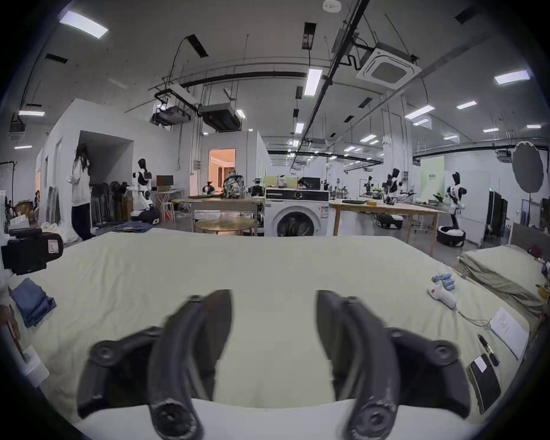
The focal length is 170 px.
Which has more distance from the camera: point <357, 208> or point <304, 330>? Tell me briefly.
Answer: Point <357, 208> is farther.
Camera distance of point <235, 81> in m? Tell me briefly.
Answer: The camera is 4.92 m from point <235, 81>.
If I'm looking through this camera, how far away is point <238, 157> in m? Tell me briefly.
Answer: 6.14 m or so.
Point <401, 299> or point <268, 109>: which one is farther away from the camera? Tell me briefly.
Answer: Farther: point <268, 109>
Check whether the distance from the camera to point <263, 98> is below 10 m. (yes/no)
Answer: Yes
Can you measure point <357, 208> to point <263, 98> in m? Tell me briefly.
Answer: roughly 7.53 m
